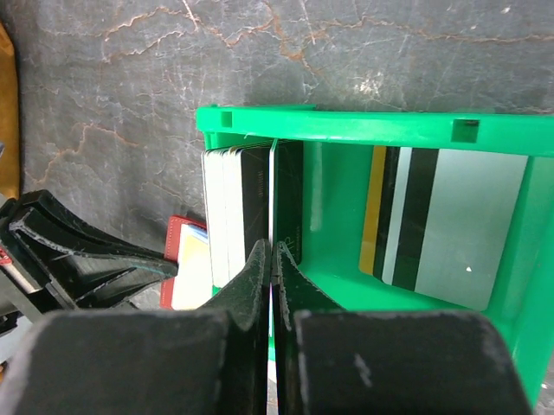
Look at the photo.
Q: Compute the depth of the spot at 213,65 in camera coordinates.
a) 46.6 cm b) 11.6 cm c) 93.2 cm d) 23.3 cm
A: d) 23.3 cm
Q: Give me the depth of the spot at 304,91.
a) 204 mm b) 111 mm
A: a) 204 mm
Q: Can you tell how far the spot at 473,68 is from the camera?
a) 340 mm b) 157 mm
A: b) 157 mm
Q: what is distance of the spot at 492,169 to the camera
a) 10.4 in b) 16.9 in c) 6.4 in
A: c) 6.4 in
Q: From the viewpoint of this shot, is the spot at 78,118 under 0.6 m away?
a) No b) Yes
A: b) Yes
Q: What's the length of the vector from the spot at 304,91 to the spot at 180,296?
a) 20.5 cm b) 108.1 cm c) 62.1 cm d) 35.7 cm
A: a) 20.5 cm
